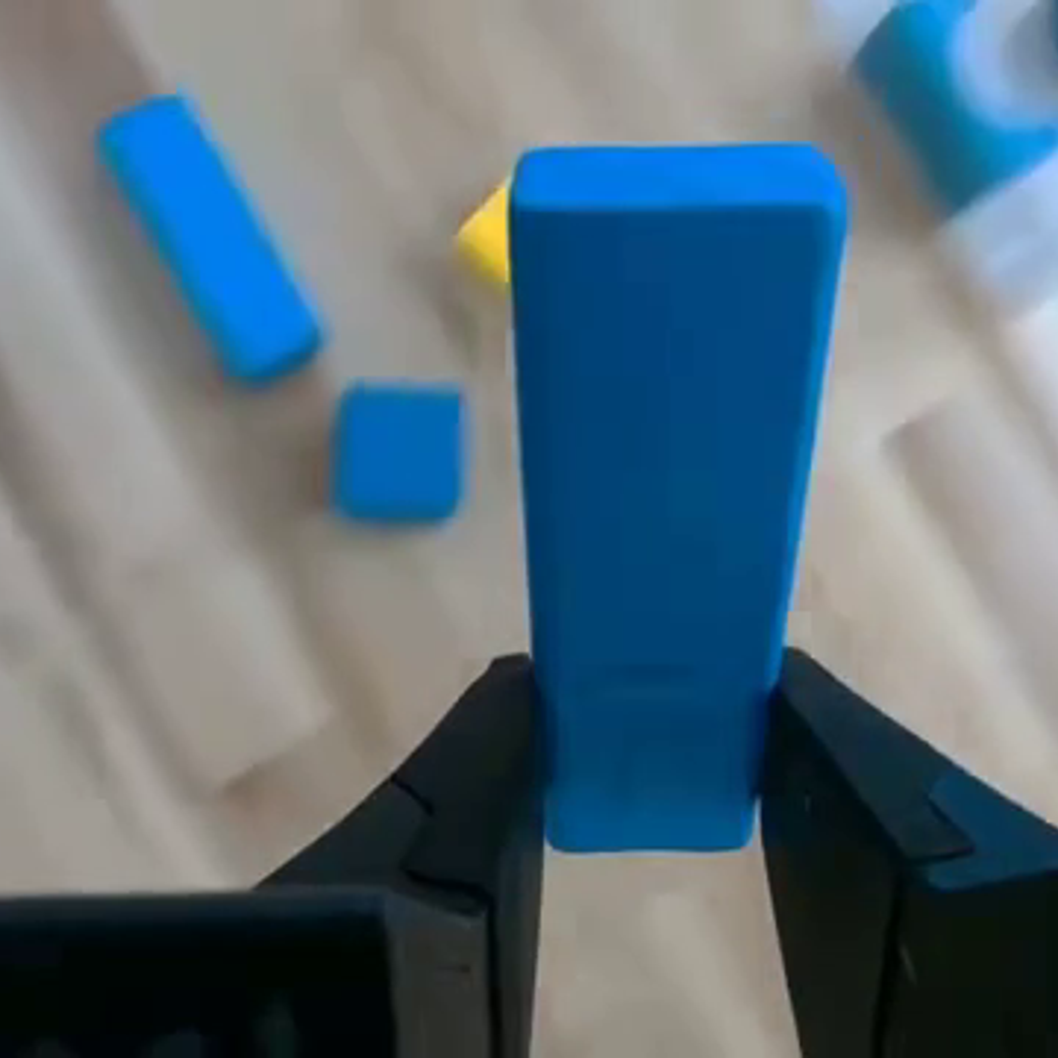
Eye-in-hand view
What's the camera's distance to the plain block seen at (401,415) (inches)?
9.4 inches
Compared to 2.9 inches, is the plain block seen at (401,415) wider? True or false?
False
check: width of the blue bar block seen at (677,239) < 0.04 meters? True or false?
True
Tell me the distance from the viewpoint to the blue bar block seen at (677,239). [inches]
2.7 inches
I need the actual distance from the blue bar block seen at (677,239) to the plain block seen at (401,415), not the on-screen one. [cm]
17.5 centimeters
